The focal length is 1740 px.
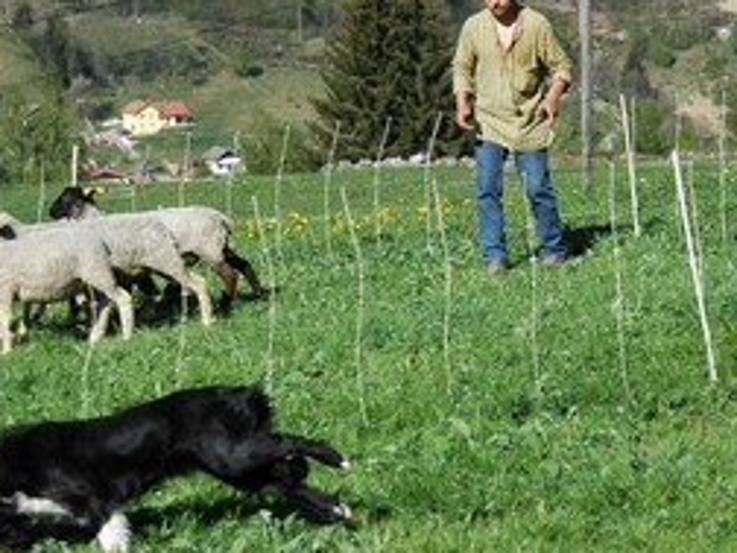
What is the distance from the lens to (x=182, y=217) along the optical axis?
17.4 m

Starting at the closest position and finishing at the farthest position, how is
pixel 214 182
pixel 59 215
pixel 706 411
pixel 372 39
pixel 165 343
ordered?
pixel 706 411 < pixel 165 343 < pixel 59 215 < pixel 214 182 < pixel 372 39

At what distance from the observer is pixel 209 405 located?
9.46 m

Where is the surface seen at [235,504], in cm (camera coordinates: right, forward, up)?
(-79, 1026, -135)

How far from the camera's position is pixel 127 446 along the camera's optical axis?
31.0 ft

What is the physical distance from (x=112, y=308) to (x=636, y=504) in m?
9.34

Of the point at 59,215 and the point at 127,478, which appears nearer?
the point at 127,478

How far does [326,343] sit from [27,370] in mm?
2617

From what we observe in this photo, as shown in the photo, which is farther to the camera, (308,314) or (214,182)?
(214,182)

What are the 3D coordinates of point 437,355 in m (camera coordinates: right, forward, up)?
(0.54, 13.62, -0.62)

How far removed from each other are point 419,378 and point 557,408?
1272mm

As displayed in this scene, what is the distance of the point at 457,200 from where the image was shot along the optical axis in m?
28.1

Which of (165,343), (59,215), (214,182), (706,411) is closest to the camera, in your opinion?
(706,411)

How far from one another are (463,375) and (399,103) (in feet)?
206

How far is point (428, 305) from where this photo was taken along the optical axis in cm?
1569

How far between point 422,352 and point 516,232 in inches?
297

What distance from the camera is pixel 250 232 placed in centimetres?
2458

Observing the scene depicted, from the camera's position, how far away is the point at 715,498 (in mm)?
9462

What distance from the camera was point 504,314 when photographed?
14.8 meters

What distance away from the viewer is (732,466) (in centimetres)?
1002

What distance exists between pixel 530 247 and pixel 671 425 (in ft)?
23.2

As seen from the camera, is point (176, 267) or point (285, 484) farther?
point (176, 267)

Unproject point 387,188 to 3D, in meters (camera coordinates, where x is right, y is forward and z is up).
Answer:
(0.36, 32.86, 1.64)
